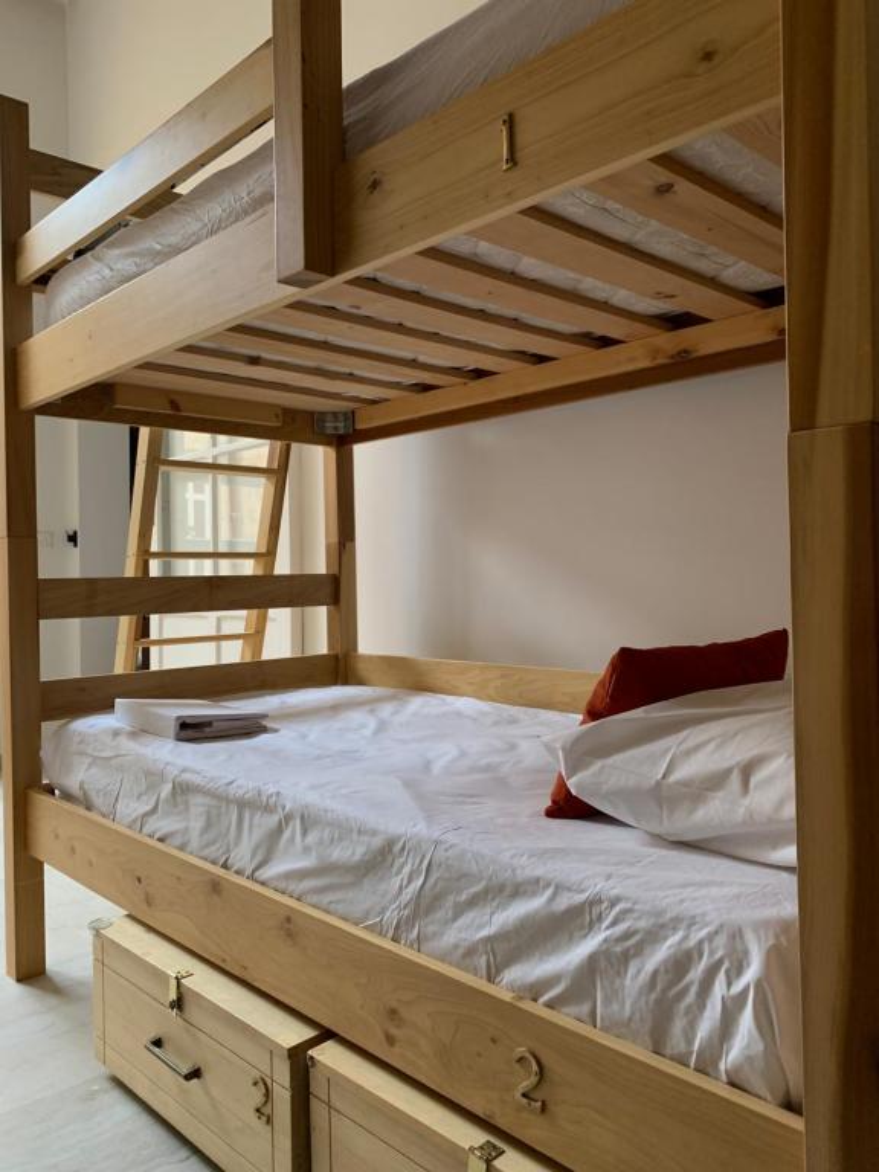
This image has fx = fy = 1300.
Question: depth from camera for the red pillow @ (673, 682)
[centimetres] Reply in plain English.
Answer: The red pillow @ (673, 682) has a depth from the camera of 234.9 cm.

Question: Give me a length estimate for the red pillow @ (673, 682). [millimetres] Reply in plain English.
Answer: The length of the red pillow @ (673, 682) is about 543 mm.

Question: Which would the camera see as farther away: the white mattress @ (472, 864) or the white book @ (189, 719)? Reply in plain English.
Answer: Between the white mattress @ (472, 864) and the white book @ (189, 719), the greater distance from the camera belongs to the white book.

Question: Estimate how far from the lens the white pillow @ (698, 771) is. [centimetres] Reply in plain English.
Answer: In camera coordinates, the white pillow @ (698, 771) has a depth of 206.3 cm.

